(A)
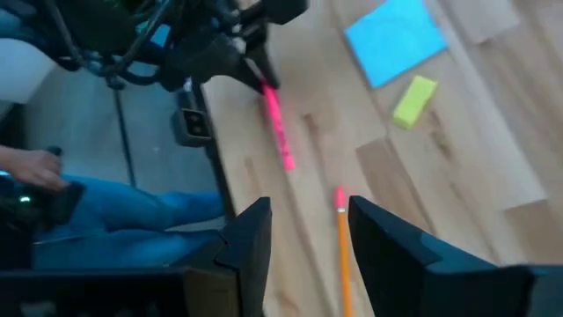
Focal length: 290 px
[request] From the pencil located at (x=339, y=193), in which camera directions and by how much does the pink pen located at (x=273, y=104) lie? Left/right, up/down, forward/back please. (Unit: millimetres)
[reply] 75 millimeters to the left / 106 millimeters up / 39 millimeters forward
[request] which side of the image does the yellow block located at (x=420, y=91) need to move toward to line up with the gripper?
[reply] left
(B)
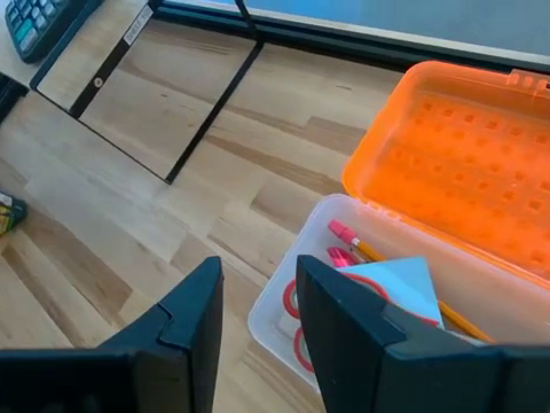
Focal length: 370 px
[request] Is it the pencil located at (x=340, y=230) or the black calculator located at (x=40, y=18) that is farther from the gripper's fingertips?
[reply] the black calculator
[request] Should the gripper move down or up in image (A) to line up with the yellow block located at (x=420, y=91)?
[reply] up
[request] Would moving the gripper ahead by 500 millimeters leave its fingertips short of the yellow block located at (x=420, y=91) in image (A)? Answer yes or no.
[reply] no
